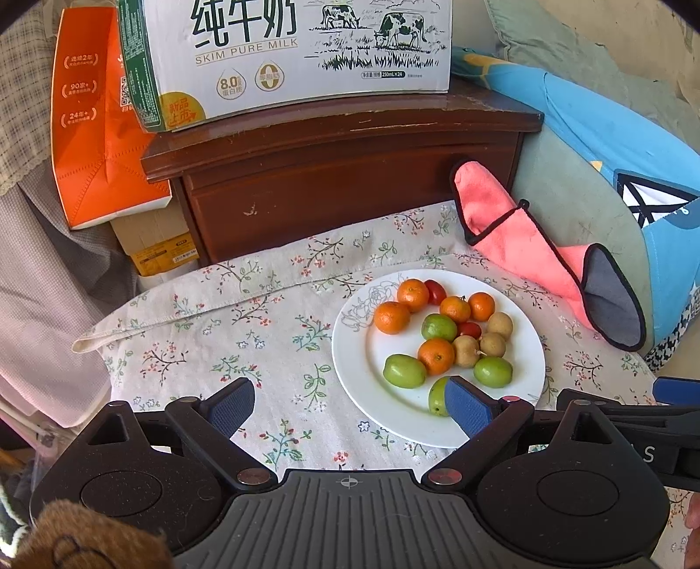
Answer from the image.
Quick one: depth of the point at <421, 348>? 10.7 in.
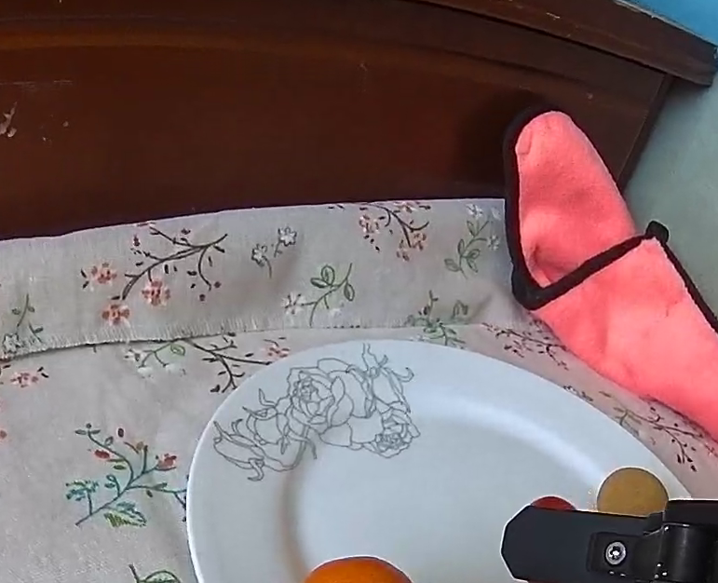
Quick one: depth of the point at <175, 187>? 11.8 in.
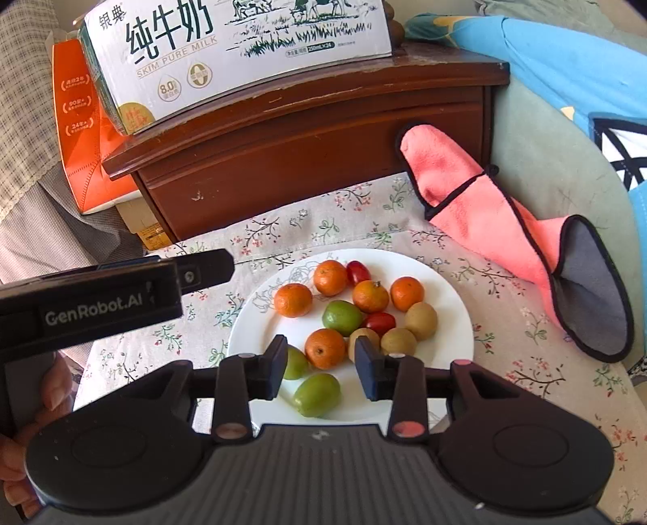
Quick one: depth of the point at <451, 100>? 11.1 in.
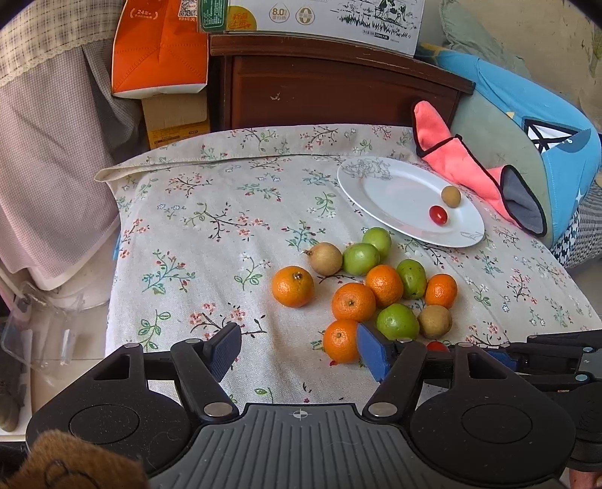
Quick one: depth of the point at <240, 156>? 14.2 in.
